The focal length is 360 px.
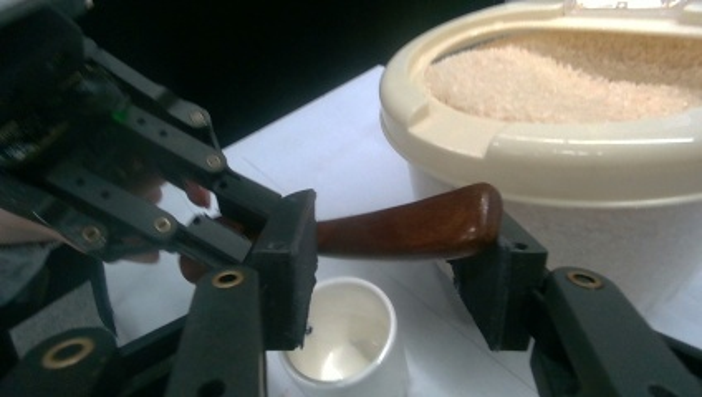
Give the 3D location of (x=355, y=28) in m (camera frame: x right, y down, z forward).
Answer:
(0.018, -0.627, 1.330)

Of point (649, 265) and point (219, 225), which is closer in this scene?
point (219, 225)

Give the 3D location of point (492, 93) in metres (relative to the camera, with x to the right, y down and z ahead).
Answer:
(0.070, -0.051, 0.175)

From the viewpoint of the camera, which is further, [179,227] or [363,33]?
[363,33]

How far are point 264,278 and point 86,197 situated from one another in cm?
9.4

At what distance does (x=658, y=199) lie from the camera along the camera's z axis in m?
0.12

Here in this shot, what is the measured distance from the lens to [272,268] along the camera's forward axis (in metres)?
0.07

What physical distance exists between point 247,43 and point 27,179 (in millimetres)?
1125

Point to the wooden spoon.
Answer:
[409,224]

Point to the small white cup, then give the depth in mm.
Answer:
[345,343], 241 mm

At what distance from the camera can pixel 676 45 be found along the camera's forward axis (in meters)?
0.19

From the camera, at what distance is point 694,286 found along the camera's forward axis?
0.23 meters

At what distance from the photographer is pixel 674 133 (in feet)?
0.39

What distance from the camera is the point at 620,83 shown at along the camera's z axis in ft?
0.66

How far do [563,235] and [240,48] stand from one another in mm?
1157

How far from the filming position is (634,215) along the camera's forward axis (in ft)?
0.47

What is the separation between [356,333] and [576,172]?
167mm

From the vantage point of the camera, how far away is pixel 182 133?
14.6cm

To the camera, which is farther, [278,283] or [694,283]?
[694,283]
